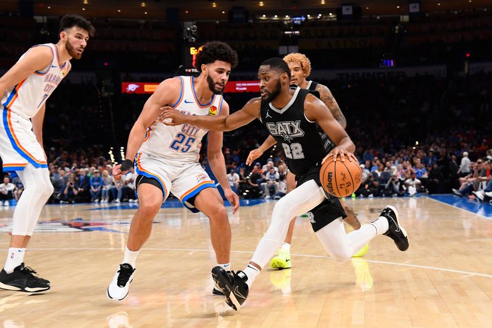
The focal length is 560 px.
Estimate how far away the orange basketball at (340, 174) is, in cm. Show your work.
Endpoints: (319, 177), (362, 177)
Physical size ≈ 30.2 cm
Size in pixels = 362 − 319 = 43 px
Depth = focal length × physical size ÷ size in pixels = 560 × 30.2 ÷ 43 = 393.3 cm
